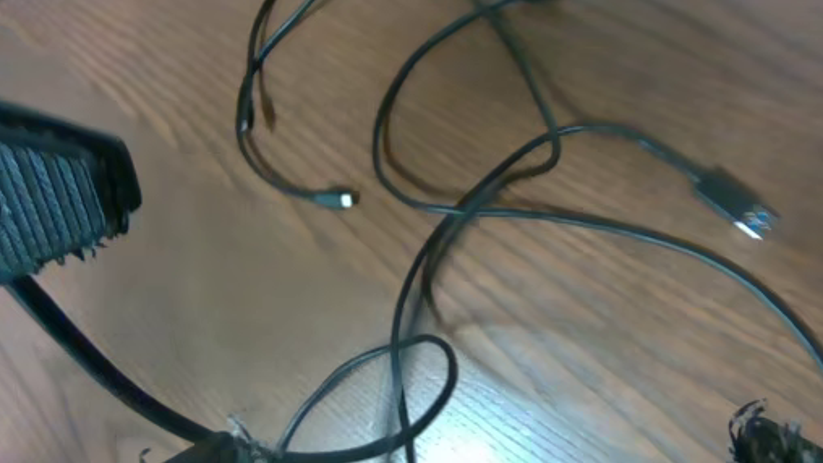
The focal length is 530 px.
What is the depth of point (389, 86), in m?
0.341
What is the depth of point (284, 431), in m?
0.345
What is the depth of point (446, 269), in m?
0.312
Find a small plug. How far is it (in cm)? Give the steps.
Position in the image: (733, 199)
Endpoints: (701, 176), (769, 227)
Size in pixels = √((769 − 701)² + (227 − 176)²) = 85 px
Real size ≈ 4.1 cm
Distance from the camera = focal length × real size ÷ size in pixels = 530 × 4.1 ÷ 85 = 25.6 cm
